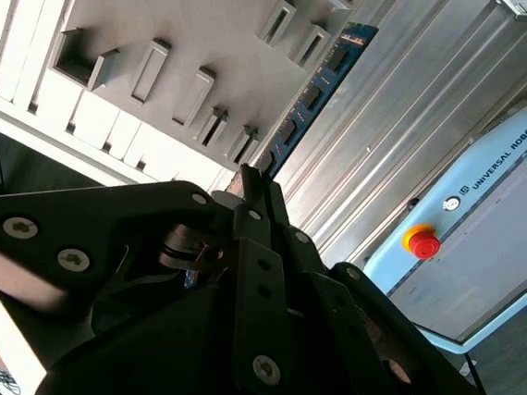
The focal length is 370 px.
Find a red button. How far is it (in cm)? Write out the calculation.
Location: (425, 245)
Endpoints: (414, 235), (434, 254)
Size in pixels = √((434 − 414)² + (254 − 235)²) = 28 px
Physical size ≈ 2.9 cm
Distance = focal length × physical size / size in pixels = 370 × 2.9 / 28 = 38.3 cm
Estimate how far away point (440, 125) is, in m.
0.375
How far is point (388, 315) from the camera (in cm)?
10.9
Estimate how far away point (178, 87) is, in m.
0.348
